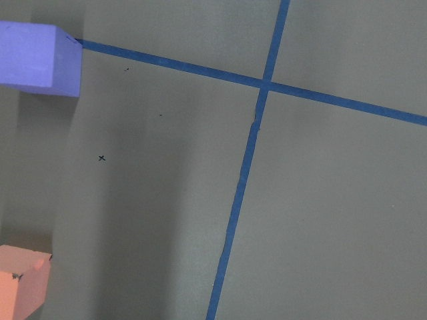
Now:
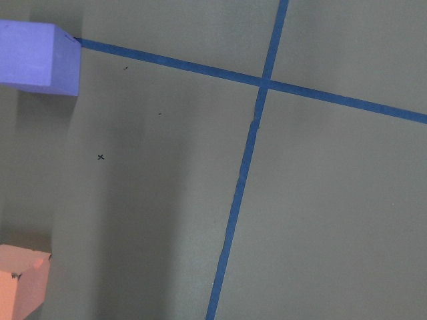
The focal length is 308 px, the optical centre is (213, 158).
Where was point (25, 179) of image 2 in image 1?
[25, 179]
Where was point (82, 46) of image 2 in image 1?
[83, 47]
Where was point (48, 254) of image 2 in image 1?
[48, 255]
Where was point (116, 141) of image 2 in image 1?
[117, 142]
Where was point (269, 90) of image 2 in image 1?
[269, 92]
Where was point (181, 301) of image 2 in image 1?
[182, 302]
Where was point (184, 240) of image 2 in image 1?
[184, 241]
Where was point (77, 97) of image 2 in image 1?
[78, 98]
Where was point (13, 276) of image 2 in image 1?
[14, 277]
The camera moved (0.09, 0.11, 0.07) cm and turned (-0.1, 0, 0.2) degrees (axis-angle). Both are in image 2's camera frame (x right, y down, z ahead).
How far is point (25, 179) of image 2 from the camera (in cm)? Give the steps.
In image 1: (25, 179)
Lens distortion: small
Corrected for the turn = (25, 179) rotated by (0.1, 0, -0.2) degrees = (25, 179)
Parallax in x = 25 - 25 = 0 px, too small to triangulate
Depth by eye ≈ 36.2 cm
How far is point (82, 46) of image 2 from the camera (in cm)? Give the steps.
In image 1: (83, 47)
Lens distortion: small
Corrected for the turn = (83, 47) rotated by (0.1, 0, -0.2) degrees = (83, 47)
Parallax in x = 83 - 82 = 1 px, too small to triangulate
Depth by eye ≈ 35.5 cm
